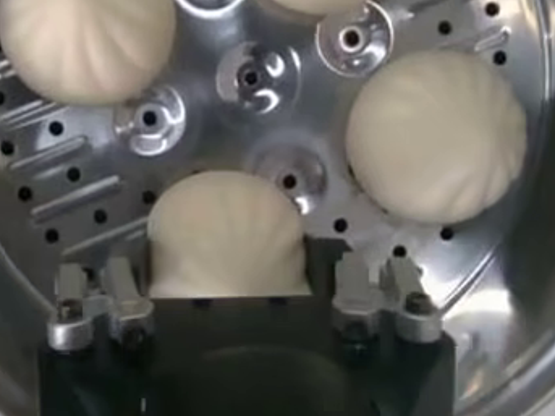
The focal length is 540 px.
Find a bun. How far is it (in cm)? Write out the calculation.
Position in the image: (228, 235)
Edge pixels: (148, 236), (303, 231)
Apparent size = sqrt((303 - 148)^2 + (236 - 231)^2) = 155 px
Actual size: about 6.7 cm
Depth = focal length * actual size / apparent size = 540 * 6.7 / 155 = 23.3 cm
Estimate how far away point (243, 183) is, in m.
0.234
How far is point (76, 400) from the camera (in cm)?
13.1
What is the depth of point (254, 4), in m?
0.250
